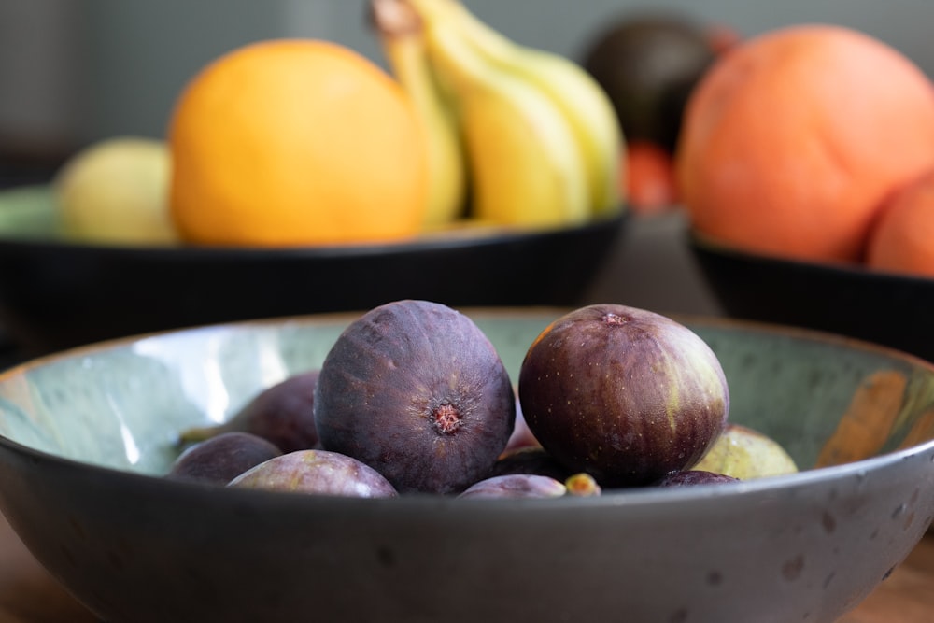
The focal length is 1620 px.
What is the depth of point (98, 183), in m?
0.65
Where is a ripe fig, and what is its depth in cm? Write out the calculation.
Location: (623, 394)
Edge pixels: (520, 372), (726, 417)
Size in the image = sqrt((726 - 520)^2 + (417 - 372)^2) = 211 px
True size ≈ 4.5 cm
Depth = focal length * true size / size in the image = 1620 * 4.5 / 211 = 34.5 cm
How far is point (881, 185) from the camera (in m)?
0.54
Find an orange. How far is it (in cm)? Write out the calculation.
Location: (295, 149)
Edge pixels: (170, 144), (426, 157)
Size in the image = sqrt((426 - 170)^2 + (157 - 144)^2) = 256 px
True size ≈ 9.2 cm
Depth = focal length * true size / size in the image = 1620 * 9.2 / 256 = 58.2 cm
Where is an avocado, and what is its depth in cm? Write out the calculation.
Location: (650, 71)
Edge pixels: (647, 140), (652, 13)
Size in the image = sqrt((652 - 647)^2 + (140 - 13)^2) = 127 px
True size ≈ 6.8 cm
Depth = focal length * true size / size in the image = 1620 * 6.8 / 127 = 86.7 cm
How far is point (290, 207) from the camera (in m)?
0.57
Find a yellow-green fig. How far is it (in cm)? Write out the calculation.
Location: (746, 455)
Edge pixels: (707, 452), (793, 460)
Size in the image = sqrt((793 - 707)^2 + (460 - 452)^2) = 86 px
True size ≈ 2.0 cm
Depth = focal length * true size / size in the image = 1620 * 2.0 / 86 = 37.7 cm
